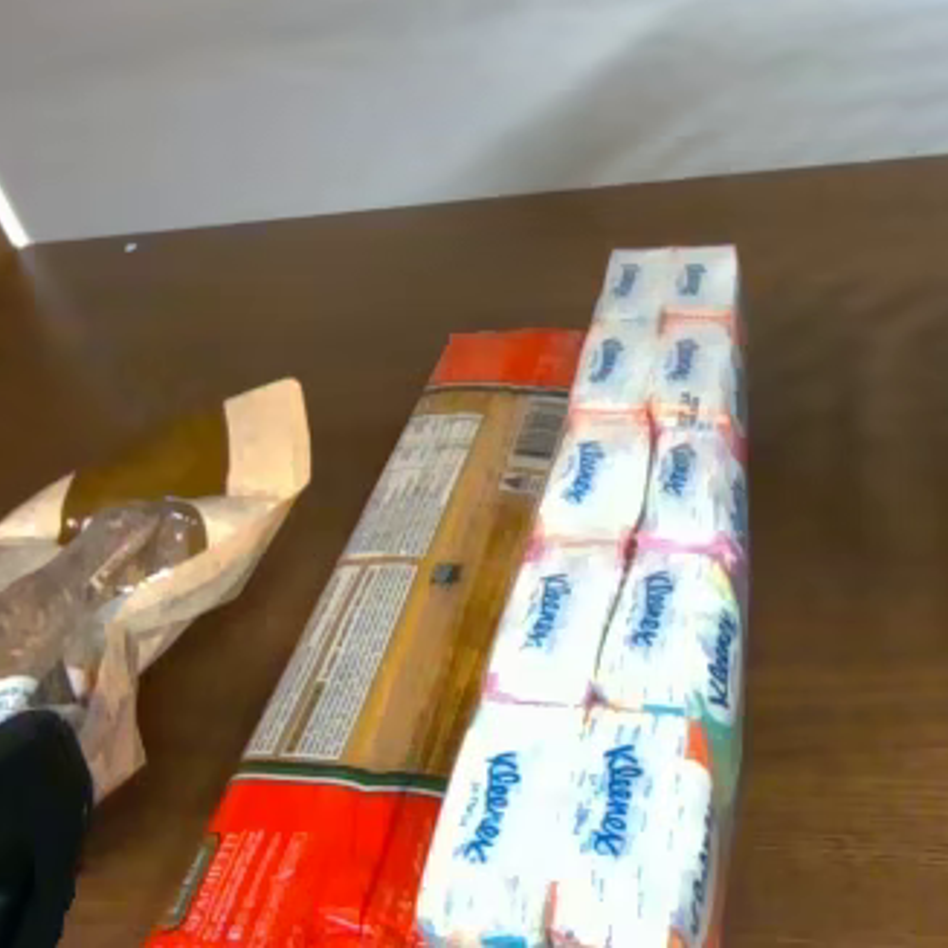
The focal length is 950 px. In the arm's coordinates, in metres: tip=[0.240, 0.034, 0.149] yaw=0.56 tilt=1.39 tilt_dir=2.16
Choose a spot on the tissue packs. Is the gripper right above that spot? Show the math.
Tissue packs: at (636, 627)
Going straight down, the gripper lands: below the picture
Error right in the picture ≈ -0.003 m
Error up in the picture ≈ 0.097 m
Picture right, in the arm's axes = (cos(yaw), sin(yaw)) = (cos(0.56), sin(0.56)) = (0.847, 0.531)
Picture up, in the arm's axes = (-sin(yaw), cos(yaw)) = (-0.531, 0.847)
Move = error right · picture right + error up · picture up = -0.003 · (0.847, 0.531) + 0.097 · (-0.531, 0.847) = (-0.054, 0.081) m
Goal = tip + move = (0.240, 0.034) + (-0.054, 0.081) = (0.186, 0.115) m
Distance to move = √((-0.054)² + 0.081²) = 0.097 m
Lined up (within 0.02 m)? 0.097 ≥ 0.02, so no
